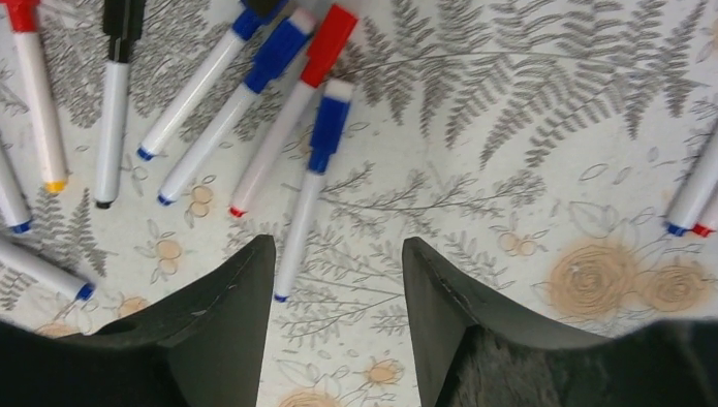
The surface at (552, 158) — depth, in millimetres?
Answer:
206 mm
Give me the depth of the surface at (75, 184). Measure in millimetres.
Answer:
214 mm
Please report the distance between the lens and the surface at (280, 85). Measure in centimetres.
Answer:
20 cm
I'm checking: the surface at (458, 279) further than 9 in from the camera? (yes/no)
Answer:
No
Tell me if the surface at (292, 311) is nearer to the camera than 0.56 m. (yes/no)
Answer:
Yes
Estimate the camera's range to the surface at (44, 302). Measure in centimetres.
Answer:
24 cm
